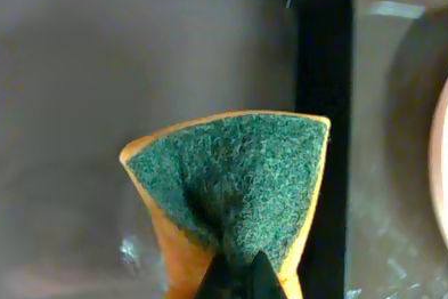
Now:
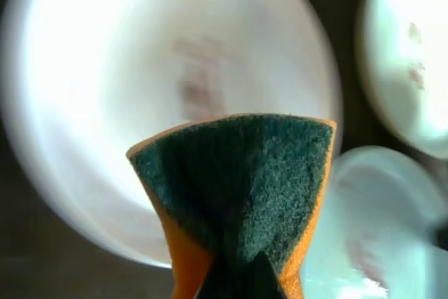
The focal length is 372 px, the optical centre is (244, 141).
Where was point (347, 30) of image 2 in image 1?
out of view
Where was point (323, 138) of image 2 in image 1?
moved
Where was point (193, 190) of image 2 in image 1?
moved
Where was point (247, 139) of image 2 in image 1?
moved
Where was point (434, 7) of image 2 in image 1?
out of view
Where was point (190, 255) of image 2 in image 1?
on the gripper
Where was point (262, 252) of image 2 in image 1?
on the gripper
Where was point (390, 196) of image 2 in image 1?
out of view
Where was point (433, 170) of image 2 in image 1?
out of view
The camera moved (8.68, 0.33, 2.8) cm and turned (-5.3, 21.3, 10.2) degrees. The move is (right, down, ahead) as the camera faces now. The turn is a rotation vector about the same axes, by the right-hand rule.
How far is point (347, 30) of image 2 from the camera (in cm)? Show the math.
Same point in image 1: out of view, so can't triangulate
Depth: about 29.7 cm
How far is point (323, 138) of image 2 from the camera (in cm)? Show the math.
Same point in image 1: it moved, so can't triangulate
Depth: about 10.3 cm
